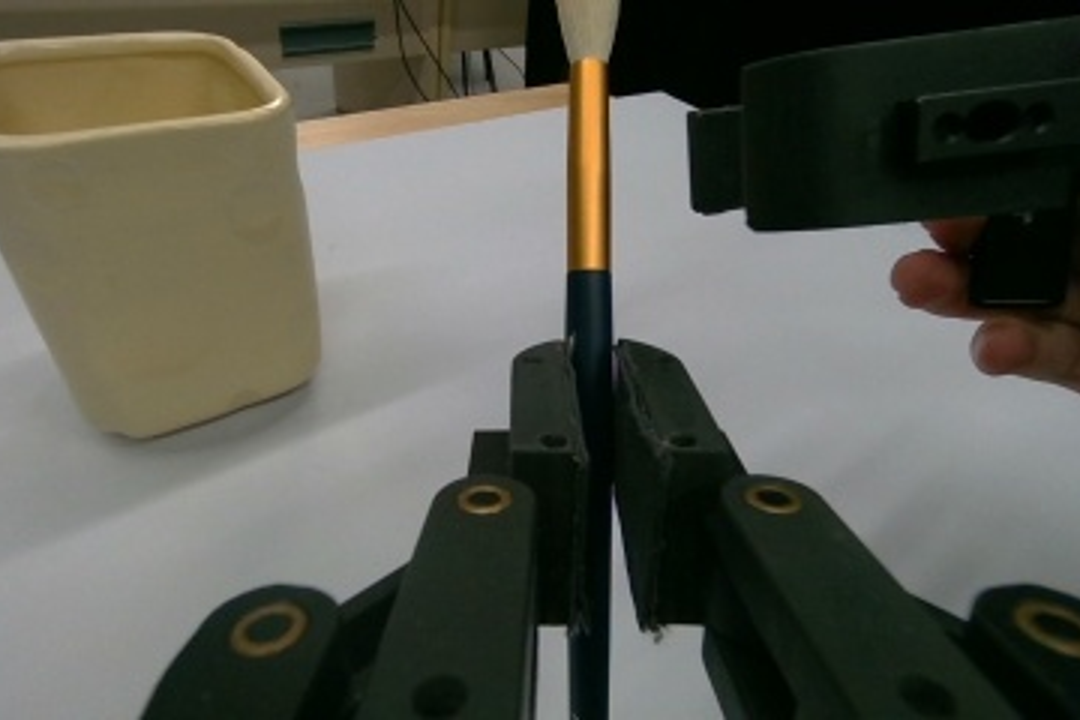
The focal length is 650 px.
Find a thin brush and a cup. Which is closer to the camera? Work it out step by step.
Thin brush: pixel (589, 337), depth ≈ 9.1 cm
Cup: pixel (121, 133), depth ≈ 16.0 cm
Depths: 9.1 < 16.0
Answer: thin brush
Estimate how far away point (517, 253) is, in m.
0.344
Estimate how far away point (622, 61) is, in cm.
145.3
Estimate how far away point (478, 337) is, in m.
0.287
